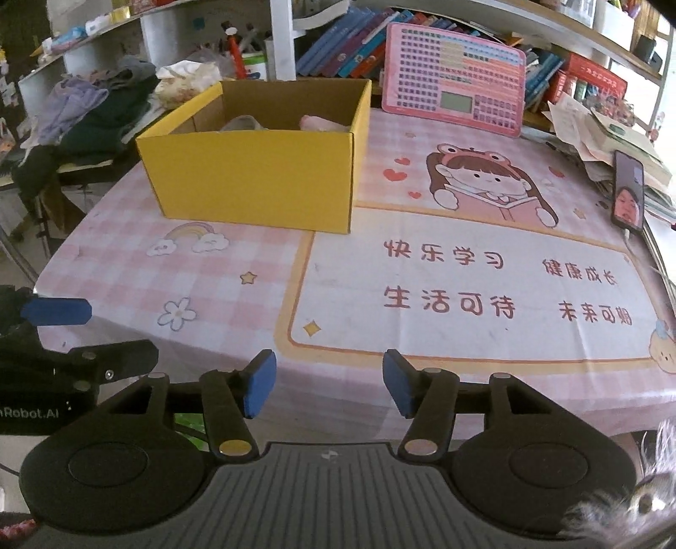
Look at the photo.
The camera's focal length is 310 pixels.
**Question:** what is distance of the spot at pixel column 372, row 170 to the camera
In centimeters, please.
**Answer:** 43.4

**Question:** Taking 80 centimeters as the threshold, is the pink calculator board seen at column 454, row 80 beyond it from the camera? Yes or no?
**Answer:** No

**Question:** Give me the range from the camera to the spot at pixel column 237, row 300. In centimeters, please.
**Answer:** 28.9

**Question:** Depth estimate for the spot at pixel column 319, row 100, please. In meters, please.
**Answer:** 0.419

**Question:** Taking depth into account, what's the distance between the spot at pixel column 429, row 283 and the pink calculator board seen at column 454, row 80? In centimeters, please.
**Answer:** 51.9

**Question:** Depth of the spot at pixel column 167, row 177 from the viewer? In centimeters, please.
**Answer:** 31.8

